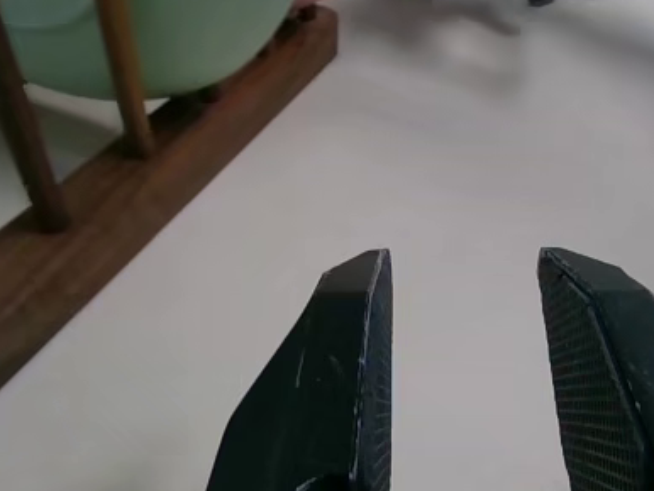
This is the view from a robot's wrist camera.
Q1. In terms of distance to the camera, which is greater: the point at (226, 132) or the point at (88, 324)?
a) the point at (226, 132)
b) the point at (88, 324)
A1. a

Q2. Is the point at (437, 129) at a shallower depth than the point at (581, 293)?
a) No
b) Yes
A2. a

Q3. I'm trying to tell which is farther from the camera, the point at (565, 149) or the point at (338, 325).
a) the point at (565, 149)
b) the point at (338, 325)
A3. a

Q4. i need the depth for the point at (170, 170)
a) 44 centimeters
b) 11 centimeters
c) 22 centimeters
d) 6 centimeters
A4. c

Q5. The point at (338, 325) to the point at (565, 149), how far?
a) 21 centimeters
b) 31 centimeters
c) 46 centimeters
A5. a

